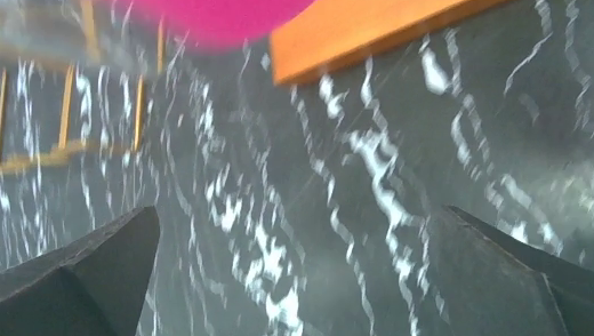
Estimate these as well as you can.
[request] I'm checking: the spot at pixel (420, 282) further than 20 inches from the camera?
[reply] no
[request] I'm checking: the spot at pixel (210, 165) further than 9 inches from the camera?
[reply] yes
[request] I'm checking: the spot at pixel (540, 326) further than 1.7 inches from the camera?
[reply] yes
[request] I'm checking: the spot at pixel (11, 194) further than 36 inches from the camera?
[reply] no
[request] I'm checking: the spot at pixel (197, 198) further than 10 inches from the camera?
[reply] yes
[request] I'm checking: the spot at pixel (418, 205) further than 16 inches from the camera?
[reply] no
